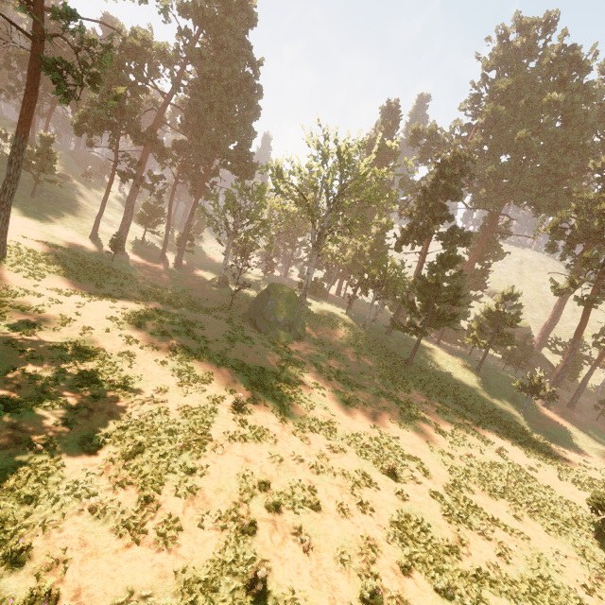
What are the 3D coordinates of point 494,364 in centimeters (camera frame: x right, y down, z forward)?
(2965, 954, 4662)

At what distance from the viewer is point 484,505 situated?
16.4 m

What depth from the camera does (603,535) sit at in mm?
17219

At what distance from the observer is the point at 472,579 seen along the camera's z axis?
11219 mm

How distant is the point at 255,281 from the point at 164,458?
133 feet

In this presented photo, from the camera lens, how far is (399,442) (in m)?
20.0

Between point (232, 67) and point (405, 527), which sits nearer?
point (405, 527)

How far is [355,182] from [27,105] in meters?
26.2

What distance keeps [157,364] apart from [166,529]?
10.2 metres

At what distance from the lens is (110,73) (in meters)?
33.8

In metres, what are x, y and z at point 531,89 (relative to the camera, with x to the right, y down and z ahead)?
(36.49, -33.94, 48.16)

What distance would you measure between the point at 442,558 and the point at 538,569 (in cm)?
516

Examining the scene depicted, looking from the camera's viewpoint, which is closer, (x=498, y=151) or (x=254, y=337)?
(x=254, y=337)

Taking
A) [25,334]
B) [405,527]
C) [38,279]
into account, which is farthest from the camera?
[38,279]

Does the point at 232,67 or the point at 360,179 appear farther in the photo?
the point at 232,67

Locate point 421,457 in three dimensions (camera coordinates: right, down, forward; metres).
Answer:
(7.51, 9.79, 19.16)

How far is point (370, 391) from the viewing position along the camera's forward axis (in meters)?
26.8

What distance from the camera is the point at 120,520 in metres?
8.88

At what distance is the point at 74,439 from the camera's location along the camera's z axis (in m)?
10.9

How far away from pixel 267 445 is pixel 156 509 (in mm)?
5824

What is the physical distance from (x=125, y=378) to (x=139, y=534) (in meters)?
8.35

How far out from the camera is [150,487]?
33.5 feet

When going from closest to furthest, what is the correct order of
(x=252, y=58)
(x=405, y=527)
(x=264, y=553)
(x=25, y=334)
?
1. (x=264, y=553)
2. (x=405, y=527)
3. (x=25, y=334)
4. (x=252, y=58)
